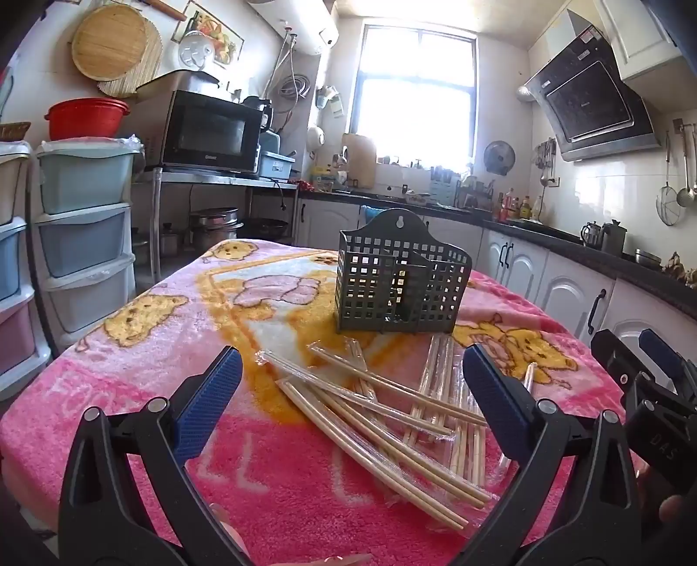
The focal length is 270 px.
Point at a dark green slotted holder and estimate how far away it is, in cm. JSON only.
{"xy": [399, 279], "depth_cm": 35.8}
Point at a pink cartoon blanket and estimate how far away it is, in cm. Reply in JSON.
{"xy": [131, 392], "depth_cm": 16.7}
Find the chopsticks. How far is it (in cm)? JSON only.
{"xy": [384, 418], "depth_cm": 20.1}
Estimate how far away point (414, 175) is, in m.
2.103
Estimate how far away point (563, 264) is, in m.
0.688
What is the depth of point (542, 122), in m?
1.547
